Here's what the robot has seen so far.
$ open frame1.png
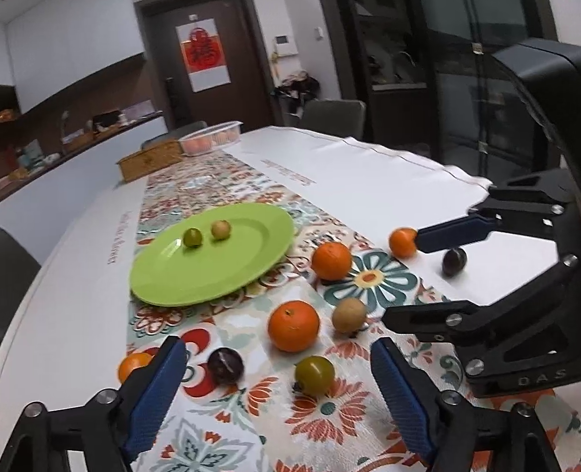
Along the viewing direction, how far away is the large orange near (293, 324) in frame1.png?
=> 19.6 centimetres
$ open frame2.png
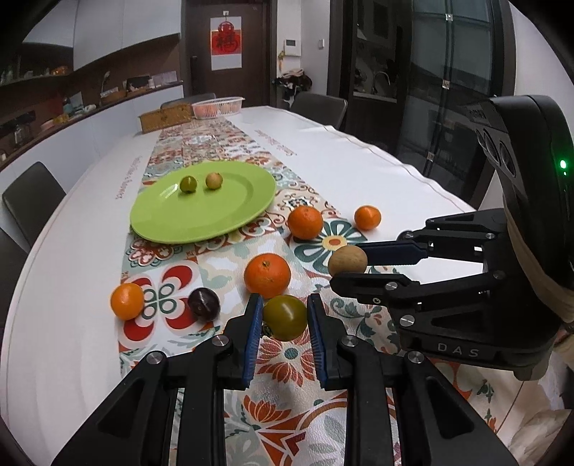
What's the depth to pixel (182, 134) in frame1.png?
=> 128.0 centimetres
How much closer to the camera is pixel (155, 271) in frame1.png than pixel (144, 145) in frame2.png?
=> 28.2 centimetres
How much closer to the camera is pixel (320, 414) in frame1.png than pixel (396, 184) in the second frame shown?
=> 21.5 centimetres
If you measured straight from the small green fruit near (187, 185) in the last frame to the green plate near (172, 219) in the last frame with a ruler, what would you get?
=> 6.8 centimetres
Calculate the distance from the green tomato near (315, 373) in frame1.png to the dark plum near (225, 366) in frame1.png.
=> 6.6 centimetres
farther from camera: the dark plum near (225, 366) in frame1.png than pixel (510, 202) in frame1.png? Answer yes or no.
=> Yes
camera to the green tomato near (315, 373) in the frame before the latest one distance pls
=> 16.5 centimetres
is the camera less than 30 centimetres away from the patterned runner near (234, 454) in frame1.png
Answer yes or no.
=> Yes
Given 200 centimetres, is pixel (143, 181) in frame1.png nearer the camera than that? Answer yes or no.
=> Yes
